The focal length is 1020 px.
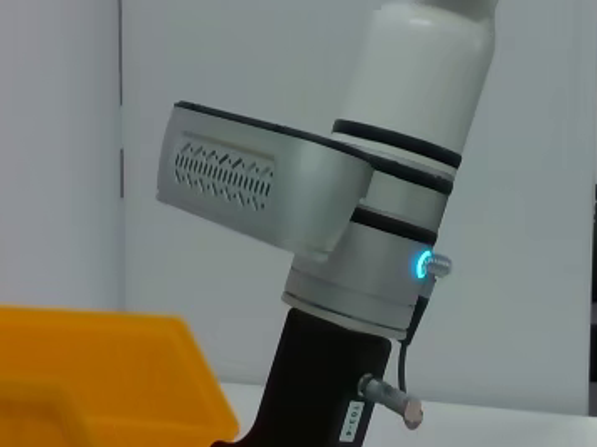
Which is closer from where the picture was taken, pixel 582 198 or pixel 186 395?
pixel 186 395

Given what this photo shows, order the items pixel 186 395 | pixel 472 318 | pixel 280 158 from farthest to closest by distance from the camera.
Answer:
pixel 472 318 > pixel 186 395 > pixel 280 158

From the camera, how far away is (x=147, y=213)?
2.949ft

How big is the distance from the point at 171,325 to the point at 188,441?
0.210 ft

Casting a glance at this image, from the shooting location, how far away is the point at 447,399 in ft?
2.789

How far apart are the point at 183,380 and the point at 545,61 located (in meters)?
0.404

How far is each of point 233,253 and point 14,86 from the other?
24.7cm

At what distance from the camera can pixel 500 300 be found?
32.65 inches

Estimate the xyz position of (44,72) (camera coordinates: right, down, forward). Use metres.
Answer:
(-0.194, -0.115, 0.772)

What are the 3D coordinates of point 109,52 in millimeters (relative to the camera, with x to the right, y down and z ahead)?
(-163, -147, 872)

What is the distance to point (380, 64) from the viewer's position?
427mm

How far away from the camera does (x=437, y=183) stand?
1.365 feet

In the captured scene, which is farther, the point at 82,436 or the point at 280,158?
the point at 82,436

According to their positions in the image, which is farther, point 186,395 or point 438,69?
point 186,395

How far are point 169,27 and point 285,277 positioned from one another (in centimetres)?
23.8

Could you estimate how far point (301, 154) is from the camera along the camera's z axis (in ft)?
1.218

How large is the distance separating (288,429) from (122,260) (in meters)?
0.515

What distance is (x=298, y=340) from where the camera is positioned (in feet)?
1.376

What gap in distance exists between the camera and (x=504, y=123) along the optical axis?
31.93 inches

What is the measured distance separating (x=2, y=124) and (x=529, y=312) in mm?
432

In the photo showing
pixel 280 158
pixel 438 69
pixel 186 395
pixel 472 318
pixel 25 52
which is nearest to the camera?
pixel 280 158

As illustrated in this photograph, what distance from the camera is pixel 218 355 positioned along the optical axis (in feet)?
2.946

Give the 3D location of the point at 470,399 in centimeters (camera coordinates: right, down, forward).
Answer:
(14.1, 14.4, 84.6)
